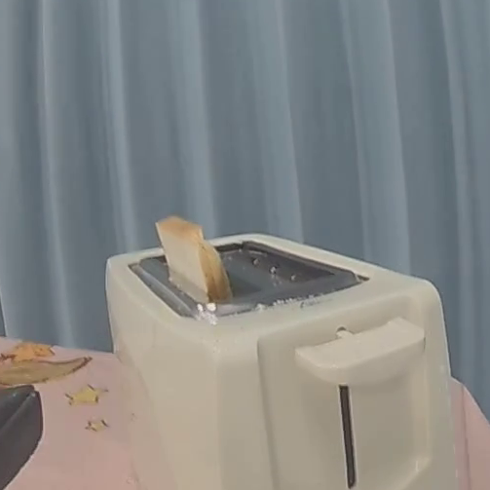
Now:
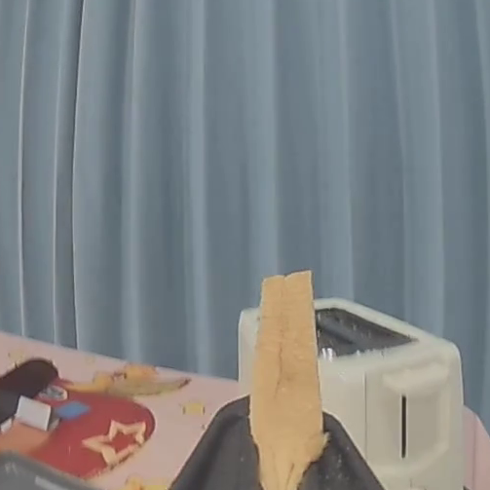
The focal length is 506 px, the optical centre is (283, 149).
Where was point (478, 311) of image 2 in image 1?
[449, 249]
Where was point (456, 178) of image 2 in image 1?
[414, 99]
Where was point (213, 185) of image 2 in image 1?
[136, 129]
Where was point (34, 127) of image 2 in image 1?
out of view
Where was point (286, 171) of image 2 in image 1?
[217, 106]
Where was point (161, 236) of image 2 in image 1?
[83, 193]
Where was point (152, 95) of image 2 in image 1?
[64, 34]
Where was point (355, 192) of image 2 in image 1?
[297, 123]
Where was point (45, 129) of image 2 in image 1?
out of view
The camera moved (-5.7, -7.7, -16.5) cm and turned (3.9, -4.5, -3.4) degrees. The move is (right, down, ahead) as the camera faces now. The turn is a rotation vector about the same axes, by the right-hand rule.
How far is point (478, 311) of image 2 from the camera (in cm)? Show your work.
Same point in image 1: (449, 249)
Lens distortion: too large to triangulate
Depth ≈ 104.7 cm
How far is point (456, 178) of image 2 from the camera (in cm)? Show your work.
Same point in image 1: (414, 99)
Lens distortion: too large to triangulate
Depth ≈ 105.1 cm
